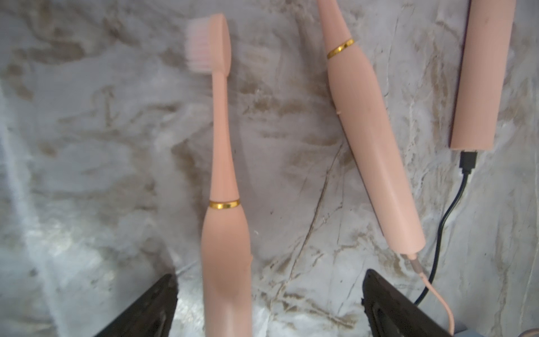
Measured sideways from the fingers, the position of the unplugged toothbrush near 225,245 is 2 centimeters left.
